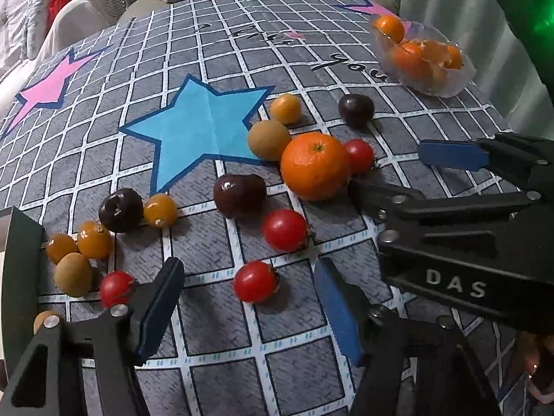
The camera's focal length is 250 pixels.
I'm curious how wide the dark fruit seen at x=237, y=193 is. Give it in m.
0.028 meters

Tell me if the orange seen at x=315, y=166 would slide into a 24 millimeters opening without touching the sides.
no

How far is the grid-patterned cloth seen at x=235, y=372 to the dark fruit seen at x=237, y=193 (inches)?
3.6 inches

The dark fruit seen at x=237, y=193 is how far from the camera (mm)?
127 millimeters

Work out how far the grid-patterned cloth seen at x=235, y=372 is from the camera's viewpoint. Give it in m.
0.100 meters

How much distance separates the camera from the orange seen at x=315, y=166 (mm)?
121 millimeters

